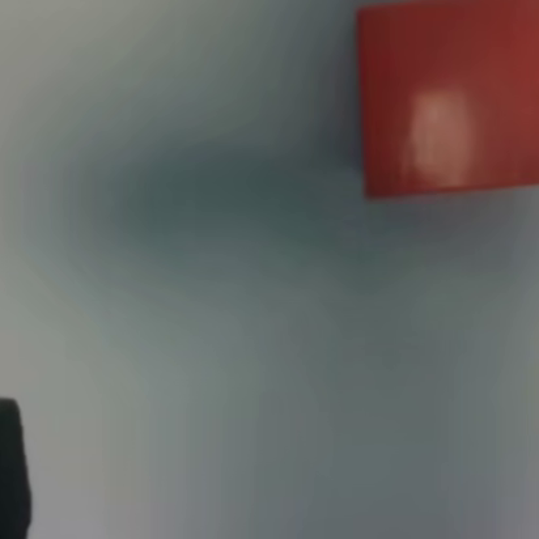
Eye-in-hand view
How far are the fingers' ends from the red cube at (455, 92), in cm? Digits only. 8.4
